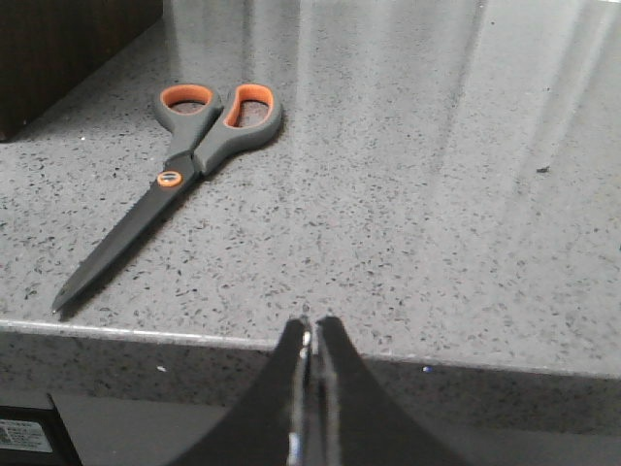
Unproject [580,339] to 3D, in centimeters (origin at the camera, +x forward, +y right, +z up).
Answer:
(17.6, 9.8, -4.3)

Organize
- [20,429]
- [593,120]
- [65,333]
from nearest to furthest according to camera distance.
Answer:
[65,333]
[20,429]
[593,120]

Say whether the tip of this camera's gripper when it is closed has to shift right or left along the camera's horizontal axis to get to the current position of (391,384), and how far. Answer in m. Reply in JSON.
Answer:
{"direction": "right", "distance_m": 0.026}

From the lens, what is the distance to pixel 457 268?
202 mm

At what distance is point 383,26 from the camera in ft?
1.588

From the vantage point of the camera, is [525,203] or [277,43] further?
[277,43]

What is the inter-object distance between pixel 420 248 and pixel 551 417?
0.262ft

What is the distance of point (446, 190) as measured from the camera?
24.9cm

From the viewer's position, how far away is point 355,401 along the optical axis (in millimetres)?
77

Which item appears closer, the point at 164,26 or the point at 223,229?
the point at 223,229

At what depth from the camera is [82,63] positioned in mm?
321

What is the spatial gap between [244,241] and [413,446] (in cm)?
15.0

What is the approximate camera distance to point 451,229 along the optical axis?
0.731ft

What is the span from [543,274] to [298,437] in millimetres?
168

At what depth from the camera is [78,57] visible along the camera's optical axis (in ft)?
1.035

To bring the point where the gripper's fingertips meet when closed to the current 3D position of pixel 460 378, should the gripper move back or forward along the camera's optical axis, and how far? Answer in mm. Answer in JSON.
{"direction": "forward", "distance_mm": 47}

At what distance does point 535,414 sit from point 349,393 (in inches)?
4.80

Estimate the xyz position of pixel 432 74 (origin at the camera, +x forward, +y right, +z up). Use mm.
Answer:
(386, 95, 120)

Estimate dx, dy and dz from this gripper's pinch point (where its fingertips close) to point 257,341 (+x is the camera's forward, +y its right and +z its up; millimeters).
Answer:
(47, -20, -9)

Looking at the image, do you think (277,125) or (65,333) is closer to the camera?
(65,333)

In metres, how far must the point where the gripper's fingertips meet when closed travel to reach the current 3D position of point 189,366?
0.067

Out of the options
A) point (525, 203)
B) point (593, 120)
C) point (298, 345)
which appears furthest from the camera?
point (593, 120)

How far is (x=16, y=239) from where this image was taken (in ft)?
0.647

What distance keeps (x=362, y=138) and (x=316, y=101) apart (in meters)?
0.057

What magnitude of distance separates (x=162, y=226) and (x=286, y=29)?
0.308 metres

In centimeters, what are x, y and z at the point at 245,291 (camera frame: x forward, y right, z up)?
(18.3, -2.6, -2.6)

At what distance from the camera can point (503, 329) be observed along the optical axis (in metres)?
0.177
